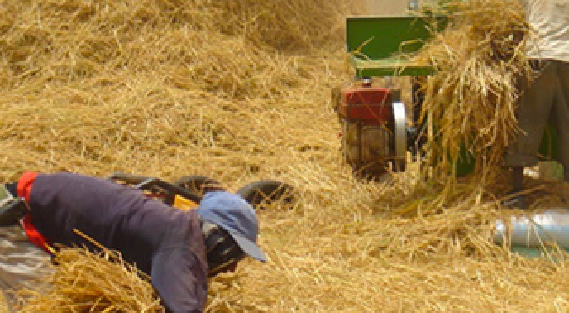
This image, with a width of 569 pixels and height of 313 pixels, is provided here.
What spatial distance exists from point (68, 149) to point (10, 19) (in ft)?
6.34

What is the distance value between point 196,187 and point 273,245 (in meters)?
0.83

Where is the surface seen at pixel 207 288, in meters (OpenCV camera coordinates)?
(-0.27, 0.47, 3.49)

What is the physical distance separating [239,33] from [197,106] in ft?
4.68

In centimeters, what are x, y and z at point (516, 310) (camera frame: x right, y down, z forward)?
(112, 74, 469)

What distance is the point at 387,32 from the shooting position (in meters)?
6.74

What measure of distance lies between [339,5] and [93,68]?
320cm

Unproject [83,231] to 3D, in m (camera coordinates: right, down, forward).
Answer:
(-0.73, 0.27, 3.66)

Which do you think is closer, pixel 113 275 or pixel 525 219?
pixel 113 275

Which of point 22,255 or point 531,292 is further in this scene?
point 531,292

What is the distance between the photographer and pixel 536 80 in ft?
19.2

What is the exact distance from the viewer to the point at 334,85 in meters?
9.66

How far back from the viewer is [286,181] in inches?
287

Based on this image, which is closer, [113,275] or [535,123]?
[113,275]

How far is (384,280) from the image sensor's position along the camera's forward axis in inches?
210

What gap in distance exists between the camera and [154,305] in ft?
10.4

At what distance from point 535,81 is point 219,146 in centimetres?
310

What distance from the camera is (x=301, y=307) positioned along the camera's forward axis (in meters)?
4.85

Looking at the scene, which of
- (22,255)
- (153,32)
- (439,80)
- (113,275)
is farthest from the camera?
(153,32)

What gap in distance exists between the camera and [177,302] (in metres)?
3.21

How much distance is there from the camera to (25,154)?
317 inches

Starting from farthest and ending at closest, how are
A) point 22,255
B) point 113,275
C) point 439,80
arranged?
point 439,80 → point 22,255 → point 113,275

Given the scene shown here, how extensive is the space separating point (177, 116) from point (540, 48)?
360 cm
